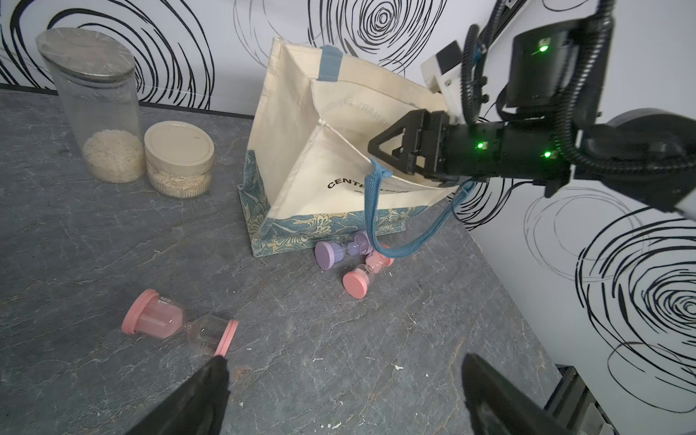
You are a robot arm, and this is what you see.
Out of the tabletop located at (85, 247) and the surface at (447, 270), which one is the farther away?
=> surface at (447, 270)
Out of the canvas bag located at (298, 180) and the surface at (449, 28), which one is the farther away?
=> surface at (449, 28)
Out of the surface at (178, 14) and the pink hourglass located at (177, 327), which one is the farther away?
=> surface at (178, 14)
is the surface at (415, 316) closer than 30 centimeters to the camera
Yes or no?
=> No.
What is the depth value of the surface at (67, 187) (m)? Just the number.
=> 0.307
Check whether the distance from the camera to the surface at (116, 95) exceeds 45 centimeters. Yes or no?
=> No.
